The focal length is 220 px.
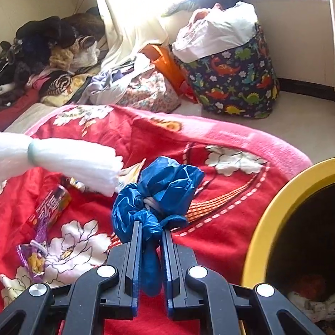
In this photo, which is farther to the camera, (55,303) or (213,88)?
(213,88)

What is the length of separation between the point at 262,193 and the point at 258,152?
74mm

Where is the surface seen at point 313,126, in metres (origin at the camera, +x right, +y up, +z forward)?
(0.793, 0.227, 0.975)

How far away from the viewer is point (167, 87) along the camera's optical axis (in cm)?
148.2

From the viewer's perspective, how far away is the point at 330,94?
103.4cm

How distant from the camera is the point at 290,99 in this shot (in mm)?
1183

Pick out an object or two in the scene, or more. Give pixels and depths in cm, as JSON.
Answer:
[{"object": "purple wrapper", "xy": [35, 258], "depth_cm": 20.5}, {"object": "crumpled blue plastic bag", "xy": [155, 190], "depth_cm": 13.0}]

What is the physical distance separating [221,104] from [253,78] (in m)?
0.26

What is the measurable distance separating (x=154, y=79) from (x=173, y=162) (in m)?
1.41

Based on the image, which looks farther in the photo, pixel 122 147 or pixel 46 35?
pixel 46 35

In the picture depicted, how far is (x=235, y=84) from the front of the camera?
1.03 metres

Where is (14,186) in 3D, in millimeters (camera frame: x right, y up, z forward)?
(-342, -40, 403)

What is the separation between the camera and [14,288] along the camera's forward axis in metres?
0.19

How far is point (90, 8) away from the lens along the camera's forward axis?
5.263 feet

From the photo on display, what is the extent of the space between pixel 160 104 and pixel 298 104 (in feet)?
2.96

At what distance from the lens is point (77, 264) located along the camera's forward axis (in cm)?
20.7

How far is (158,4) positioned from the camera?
1.40 m

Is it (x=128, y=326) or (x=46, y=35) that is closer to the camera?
(x=128, y=326)
